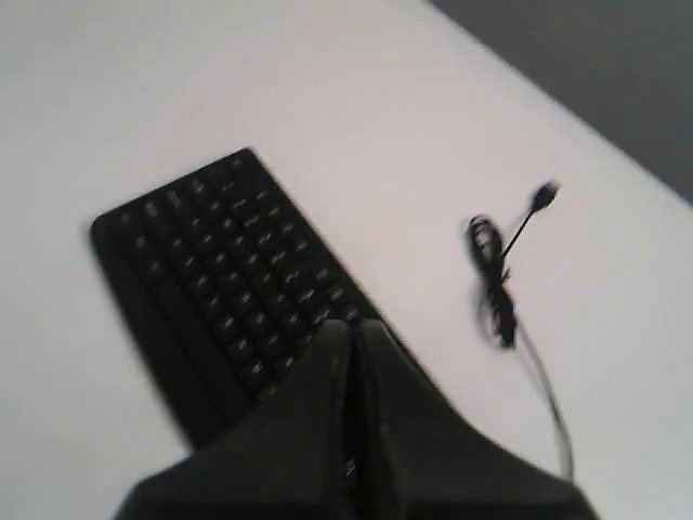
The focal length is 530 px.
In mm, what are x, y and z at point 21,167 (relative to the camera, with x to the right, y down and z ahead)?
(-263, -57, 436)

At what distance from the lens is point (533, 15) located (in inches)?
21.94

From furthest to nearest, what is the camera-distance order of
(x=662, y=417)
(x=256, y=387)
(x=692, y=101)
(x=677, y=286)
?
1. (x=692, y=101)
2. (x=677, y=286)
3. (x=662, y=417)
4. (x=256, y=387)

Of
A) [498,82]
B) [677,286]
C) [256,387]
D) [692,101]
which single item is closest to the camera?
[256,387]

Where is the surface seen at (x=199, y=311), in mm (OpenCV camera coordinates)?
(-101, 51, 370)

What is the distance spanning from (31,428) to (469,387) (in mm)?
288

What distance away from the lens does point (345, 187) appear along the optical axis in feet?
1.53

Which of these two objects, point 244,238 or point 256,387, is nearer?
point 256,387

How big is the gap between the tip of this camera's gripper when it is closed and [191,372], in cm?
25.6

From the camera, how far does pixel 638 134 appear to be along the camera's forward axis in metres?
0.55

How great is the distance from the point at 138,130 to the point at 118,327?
0.19 meters

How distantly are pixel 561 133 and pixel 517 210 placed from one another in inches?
4.68

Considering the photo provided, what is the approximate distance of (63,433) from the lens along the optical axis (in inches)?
13.17

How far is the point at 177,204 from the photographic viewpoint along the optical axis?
1.362 feet

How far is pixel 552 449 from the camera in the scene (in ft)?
1.21

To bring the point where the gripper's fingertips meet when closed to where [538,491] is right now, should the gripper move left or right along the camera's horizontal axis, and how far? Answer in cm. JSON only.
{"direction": "right", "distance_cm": 1.8}

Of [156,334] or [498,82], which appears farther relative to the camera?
[498,82]

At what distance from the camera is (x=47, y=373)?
35.3cm

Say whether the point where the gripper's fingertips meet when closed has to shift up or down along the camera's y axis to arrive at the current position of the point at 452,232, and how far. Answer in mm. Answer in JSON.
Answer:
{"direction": "up", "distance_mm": 38}

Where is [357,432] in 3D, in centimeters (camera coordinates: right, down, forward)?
(0.2, 3.6, 10.0)

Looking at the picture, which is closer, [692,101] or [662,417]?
[662,417]

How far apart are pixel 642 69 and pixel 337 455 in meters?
0.56

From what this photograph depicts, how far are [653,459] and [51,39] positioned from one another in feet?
2.04

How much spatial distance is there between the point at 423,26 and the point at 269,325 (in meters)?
0.41

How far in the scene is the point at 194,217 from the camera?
0.41 m

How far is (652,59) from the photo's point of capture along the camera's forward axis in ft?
1.65

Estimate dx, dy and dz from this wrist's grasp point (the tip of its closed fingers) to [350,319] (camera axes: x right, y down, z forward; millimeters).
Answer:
(2, 24, 258)
